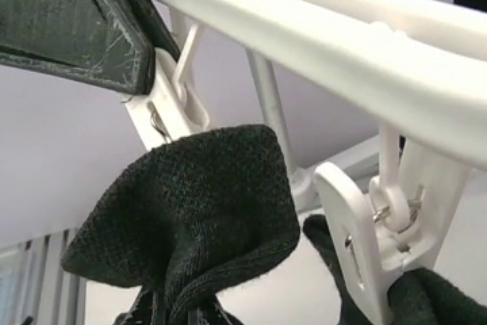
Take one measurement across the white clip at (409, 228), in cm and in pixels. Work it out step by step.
Actual span ≈ 2.4 cm
Edge pixels: (337, 250), (452, 216)
Span in pixels = √((452 − 337)² + (250 − 216)²) = 120 px
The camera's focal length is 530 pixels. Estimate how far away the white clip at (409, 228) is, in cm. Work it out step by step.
Depth = focal length × actual span ÷ span in pixels = 530 × 2.4 ÷ 120 = 10.6 cm
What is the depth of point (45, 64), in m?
0.145
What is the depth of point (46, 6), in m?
0.143
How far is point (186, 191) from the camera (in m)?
0.118
